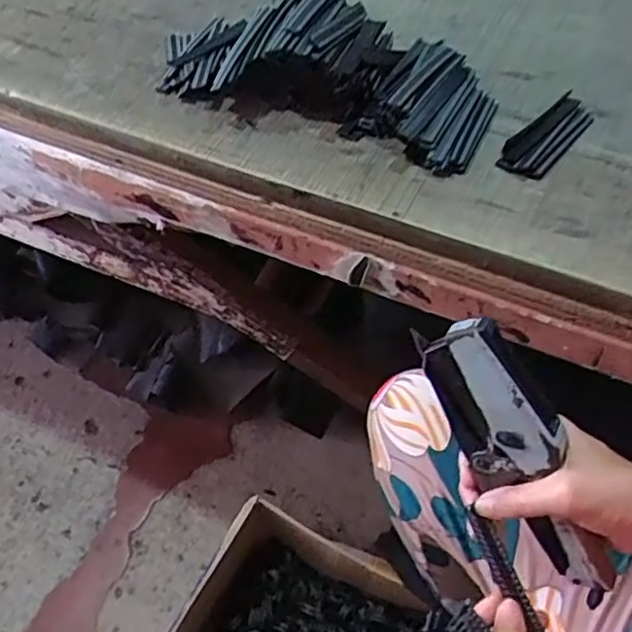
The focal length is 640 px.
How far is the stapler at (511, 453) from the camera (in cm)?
38.6
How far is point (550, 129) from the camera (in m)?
0.510
